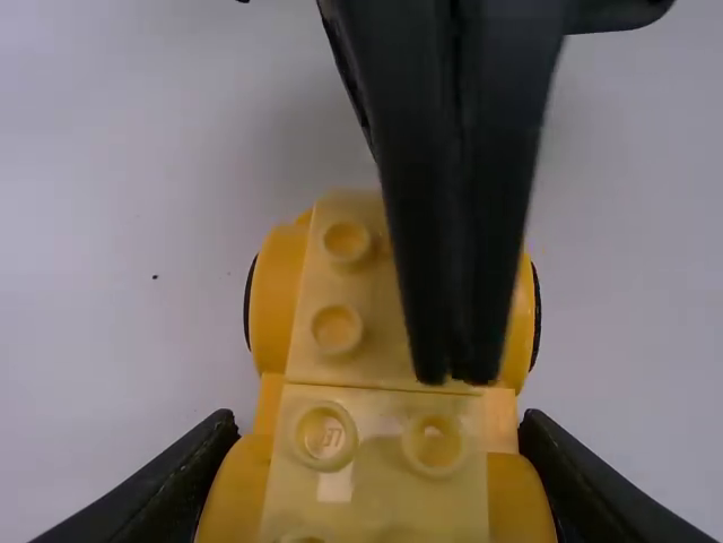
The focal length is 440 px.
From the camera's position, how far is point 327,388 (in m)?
0.07

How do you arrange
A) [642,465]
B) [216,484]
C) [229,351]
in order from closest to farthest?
1. [216,484]
2. [642,465]
3. [229,351]

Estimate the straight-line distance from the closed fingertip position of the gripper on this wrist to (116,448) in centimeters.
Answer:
6.2

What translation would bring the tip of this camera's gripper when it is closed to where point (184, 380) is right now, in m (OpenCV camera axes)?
(-0.047, -0.008, 0.015)

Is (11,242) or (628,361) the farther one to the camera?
(11,242)

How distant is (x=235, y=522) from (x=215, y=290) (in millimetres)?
67

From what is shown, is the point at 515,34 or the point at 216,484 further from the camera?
the point at 216,484

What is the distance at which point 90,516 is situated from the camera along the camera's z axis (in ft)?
0.18

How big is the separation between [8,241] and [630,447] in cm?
17.4

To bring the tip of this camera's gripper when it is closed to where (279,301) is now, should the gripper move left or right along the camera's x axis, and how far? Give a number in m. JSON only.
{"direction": "left", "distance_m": 0.018}

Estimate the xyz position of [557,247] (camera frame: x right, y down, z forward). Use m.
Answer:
(0.051, -0.008, 0.121)

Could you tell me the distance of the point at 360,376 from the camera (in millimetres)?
71

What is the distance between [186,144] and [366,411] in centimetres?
11.5

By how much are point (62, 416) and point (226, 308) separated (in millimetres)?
47

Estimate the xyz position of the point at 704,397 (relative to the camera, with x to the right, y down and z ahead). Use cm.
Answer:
(7.7, 2.8, 10.1)

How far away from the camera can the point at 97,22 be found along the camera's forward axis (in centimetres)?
17.3

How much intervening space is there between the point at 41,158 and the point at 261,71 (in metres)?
0.08

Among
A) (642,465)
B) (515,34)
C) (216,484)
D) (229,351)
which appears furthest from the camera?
(229,351)

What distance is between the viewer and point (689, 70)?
147 mm

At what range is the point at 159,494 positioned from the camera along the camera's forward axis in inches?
2.41

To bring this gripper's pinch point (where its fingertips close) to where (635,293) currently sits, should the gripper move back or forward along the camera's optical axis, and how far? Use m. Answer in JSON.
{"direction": "forward", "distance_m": 0.019}

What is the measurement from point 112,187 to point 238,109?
48 millimetres

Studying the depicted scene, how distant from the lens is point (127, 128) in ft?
0.48

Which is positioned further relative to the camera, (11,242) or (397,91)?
(11,242)

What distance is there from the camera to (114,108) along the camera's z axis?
0.499 feet

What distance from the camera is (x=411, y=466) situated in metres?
0.07

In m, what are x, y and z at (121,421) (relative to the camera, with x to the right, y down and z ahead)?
(-0.061, 0.035, 0.106)
